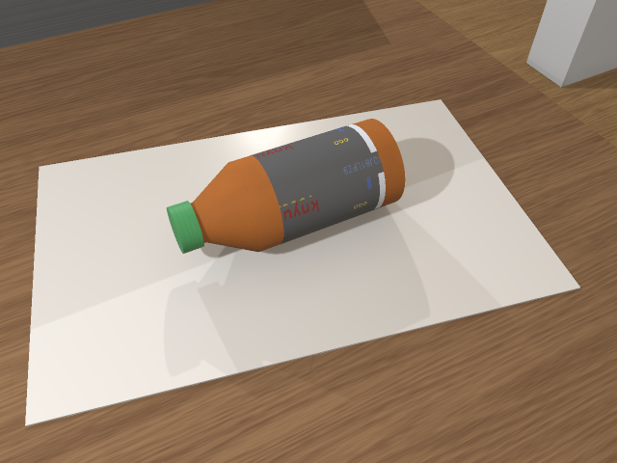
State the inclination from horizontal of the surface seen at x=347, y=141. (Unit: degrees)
4°
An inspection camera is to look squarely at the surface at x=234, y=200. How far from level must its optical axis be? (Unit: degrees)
49°
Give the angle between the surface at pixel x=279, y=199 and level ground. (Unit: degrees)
47°
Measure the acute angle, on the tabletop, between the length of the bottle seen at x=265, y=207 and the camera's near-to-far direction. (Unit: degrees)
63°
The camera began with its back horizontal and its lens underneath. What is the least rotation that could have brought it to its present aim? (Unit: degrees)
42°
